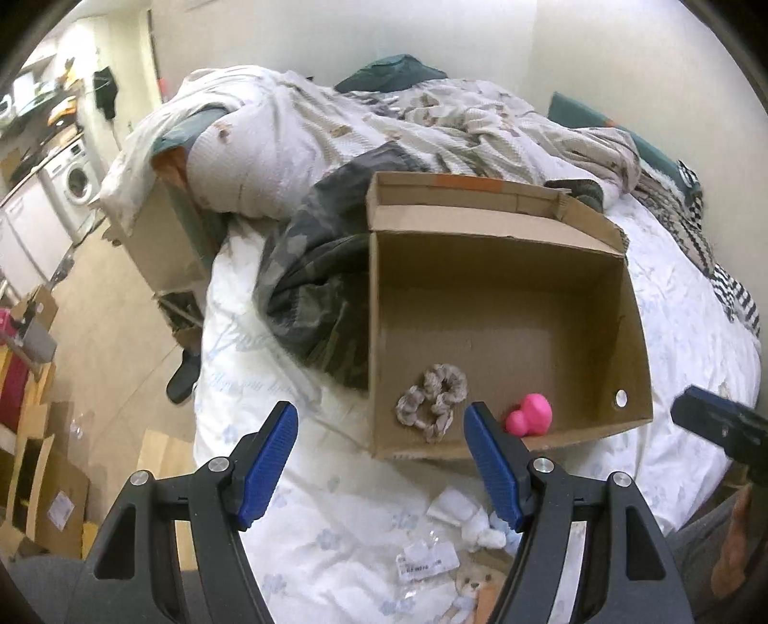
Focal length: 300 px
Query: From the printed label at (425,564), in which camera directions and by how much does the pink squishy toy at (529,415) lie? Left/right, up/down, forward/back please. In mm, please.
Result: 105 to the right; 128 up; 52 forward
Query: Down or up: in the picture, where is the open box at (504,307) compared with the grey-beige scrunchie at (432,401)?
Result: up
Query: The open box at (504,307) is fixed. To meet it, should the printed label at (425,564) go farther from the camera or closer to the camera? Reply with one of those two words.
Result: farther
